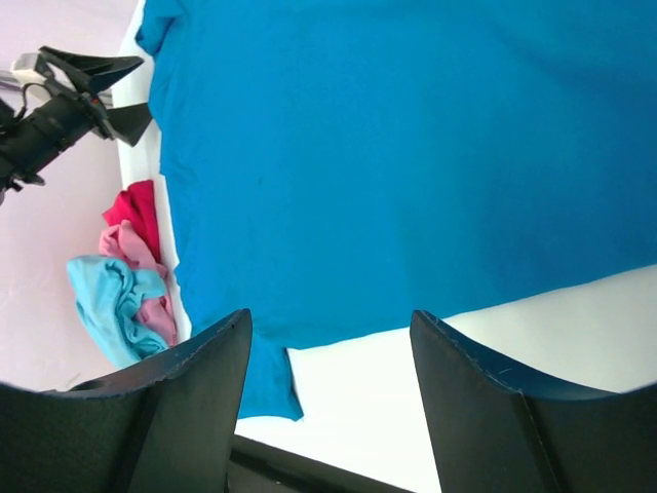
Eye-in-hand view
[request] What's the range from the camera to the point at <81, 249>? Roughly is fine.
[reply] Approximately 32 in.
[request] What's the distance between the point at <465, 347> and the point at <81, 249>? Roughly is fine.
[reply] Approximately 35 in.
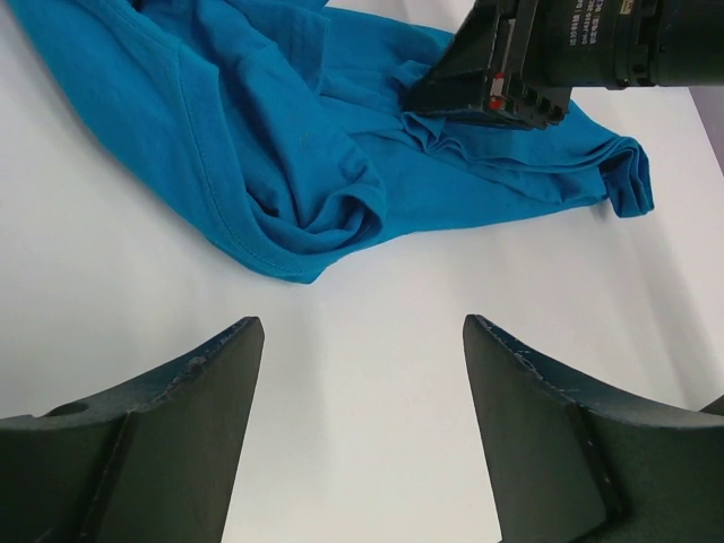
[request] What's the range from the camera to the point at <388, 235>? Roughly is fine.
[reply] Approximately 11 in.
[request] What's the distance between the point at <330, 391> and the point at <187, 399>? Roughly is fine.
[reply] Approximately 6 in.
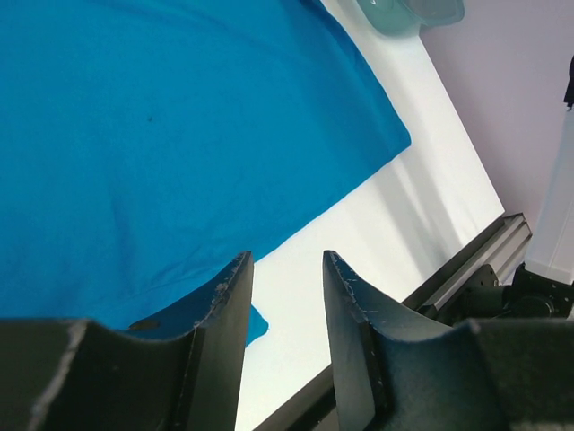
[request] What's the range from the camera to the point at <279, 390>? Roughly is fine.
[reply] Approximately 13 in.
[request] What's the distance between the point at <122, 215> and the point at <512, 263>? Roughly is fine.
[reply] Approximately 26 in.
